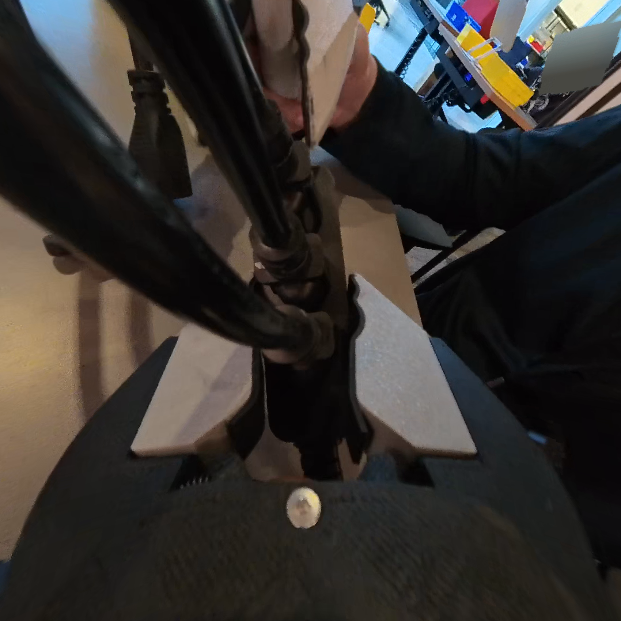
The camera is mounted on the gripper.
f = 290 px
Please determine whether the surface at 261,118 is closer to the camera than the surface at 536,251. Answer: yes
Please determine whether the surface at 260,383 is closer to the camera than the surface at 479,44. Answer: yes
Please determine whether the surface at 435,394 is closer to the camera than the surface at 427,4. Answer: yes
Using depth, how far is the surface at 479,44 from the surface at 427,4? Roughly is fine. Answer: 80 centimeters
What's the camera's distance to the surface at 7,313? Roughly is fine. Answer: 12 centimeters
